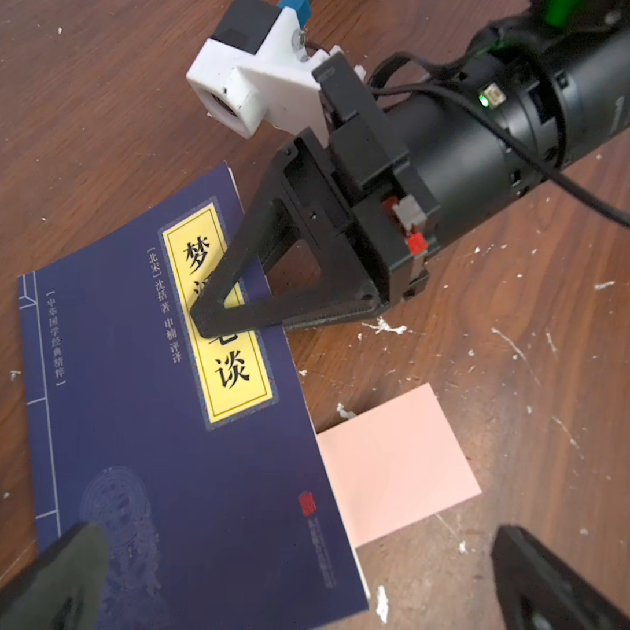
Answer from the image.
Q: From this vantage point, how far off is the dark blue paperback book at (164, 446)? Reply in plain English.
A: The range from the camera to the dark blue paperback book is 0.159 m.
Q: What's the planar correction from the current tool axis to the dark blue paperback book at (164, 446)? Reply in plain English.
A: To line the gripper up with the dark blue paperback book at (164, 446) in its own frame, it should move 0.055 m left and 0.034 m down.
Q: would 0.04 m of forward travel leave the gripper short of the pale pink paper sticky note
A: Yes
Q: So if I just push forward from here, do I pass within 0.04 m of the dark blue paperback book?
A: No
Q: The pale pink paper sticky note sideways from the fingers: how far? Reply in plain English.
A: The sideways correction needed to align the end effector with the pale pink paper sticky note is 0.048 m right.
